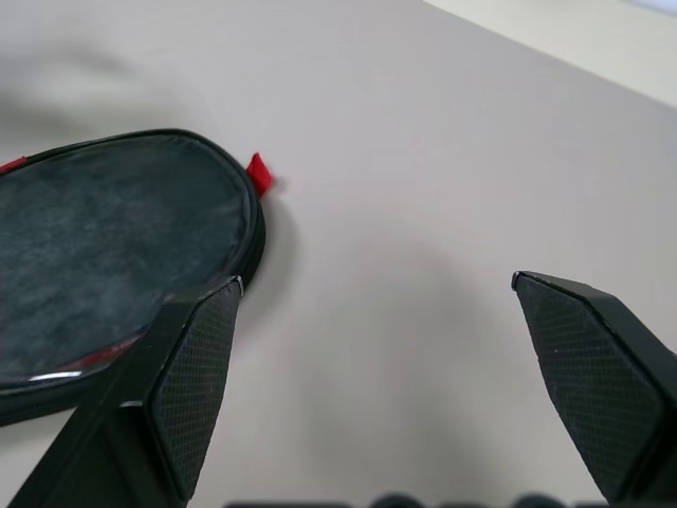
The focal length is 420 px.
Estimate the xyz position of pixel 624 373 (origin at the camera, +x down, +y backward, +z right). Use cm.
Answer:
(1.9, -6.5, 4.6)

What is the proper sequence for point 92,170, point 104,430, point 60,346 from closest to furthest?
point 104,430, point 60,346, point 92,170

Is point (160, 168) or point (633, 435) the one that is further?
point (160, 168)

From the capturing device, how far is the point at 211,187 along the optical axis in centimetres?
24.2

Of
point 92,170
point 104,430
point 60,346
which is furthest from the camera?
point 92,170

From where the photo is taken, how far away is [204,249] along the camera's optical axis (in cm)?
21.6

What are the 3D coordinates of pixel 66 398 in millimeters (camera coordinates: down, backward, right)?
(60, -171, -111)

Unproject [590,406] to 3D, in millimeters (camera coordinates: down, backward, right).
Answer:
(27, -73, 46)

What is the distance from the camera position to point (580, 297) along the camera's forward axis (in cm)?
7.8

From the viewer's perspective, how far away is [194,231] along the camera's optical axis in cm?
22.4

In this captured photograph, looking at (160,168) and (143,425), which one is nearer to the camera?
(143,425)

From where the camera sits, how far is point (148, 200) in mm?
237

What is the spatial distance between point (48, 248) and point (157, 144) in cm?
9.1

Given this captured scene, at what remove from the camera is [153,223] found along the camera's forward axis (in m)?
0.227

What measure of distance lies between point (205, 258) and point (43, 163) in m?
0.132

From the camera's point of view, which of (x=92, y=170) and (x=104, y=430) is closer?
(x=104, y=430)

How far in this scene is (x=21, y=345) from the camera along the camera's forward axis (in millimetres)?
181

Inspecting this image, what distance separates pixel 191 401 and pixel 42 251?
7.56 inches

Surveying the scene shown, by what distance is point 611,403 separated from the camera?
0.221ft

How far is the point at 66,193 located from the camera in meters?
0.240

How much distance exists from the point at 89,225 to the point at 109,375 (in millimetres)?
193

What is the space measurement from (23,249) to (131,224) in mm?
54

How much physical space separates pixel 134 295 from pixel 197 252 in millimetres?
36
